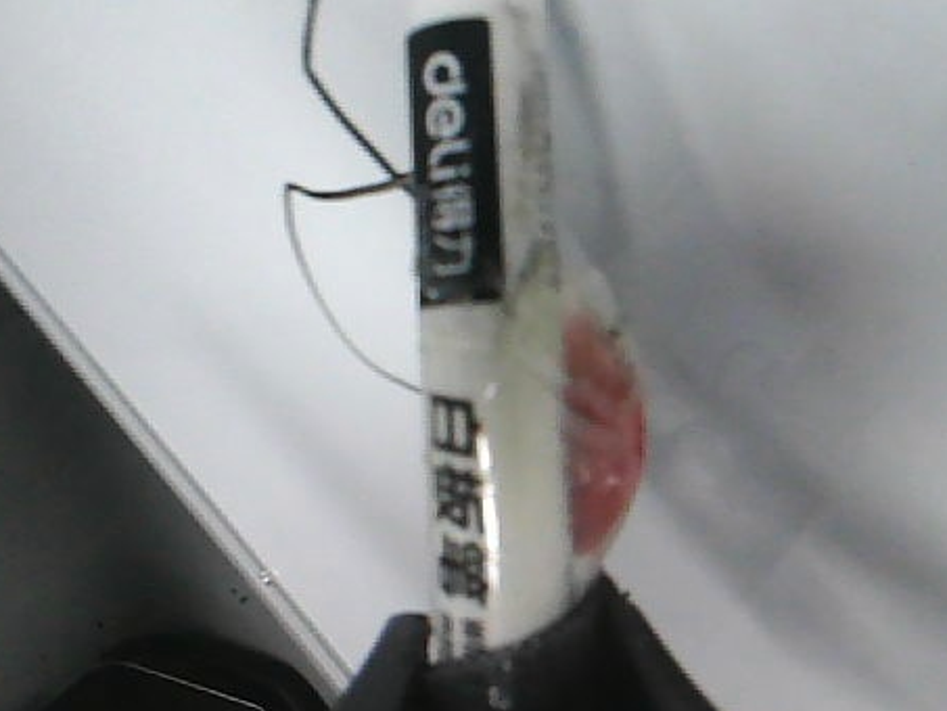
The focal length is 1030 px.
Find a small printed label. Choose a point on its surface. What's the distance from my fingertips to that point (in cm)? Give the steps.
Where the fingertips would meet: pixel (525, 691), depth ≈ 11.7 cm
Small printed label: pixel (456, 180), depth ≈ 10.3 cm
Forward = object depth − fingertip depth = 10.3 − 11.7 = -1.4 cm
Right of the fingertips ≈ -0.7 cm
Down from the fingertips ≈ -5.5 cm
Distance = √(forward² + right² + down²) = √((-1.4)² + (-0.7)² + (-5.5)²) = 5.7 cm
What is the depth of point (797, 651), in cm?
15.9
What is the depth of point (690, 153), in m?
0.125
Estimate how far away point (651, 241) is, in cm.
13.8
